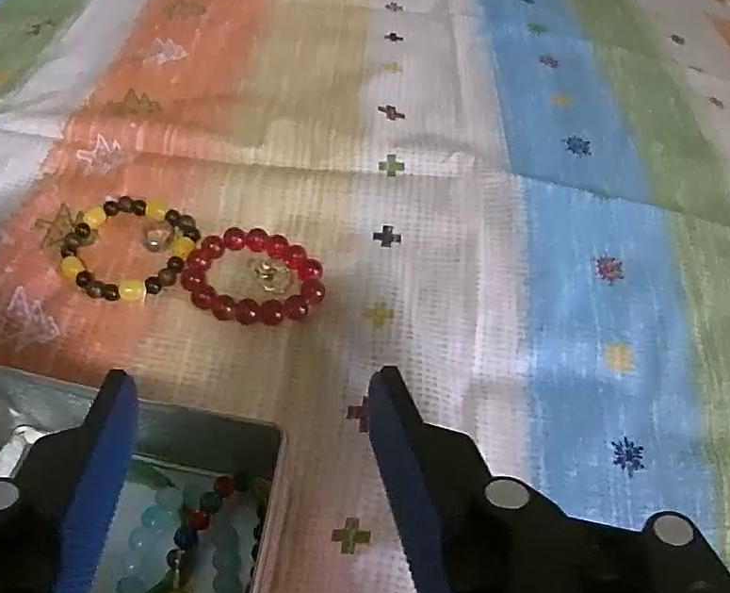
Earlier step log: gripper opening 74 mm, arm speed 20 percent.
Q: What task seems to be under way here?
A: The gripper seems to be moving beaded bracelets into or out of a metal tin.
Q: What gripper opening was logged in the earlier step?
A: 74 mm
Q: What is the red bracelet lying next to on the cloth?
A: A black and yellow beaded bracelet
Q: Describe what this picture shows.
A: A dark two-fingered gripper is over a striped cloth with beaded bracelets on it and a metal tin holding more beads in the corner.
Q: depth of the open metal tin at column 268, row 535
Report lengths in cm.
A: 17.8 cm
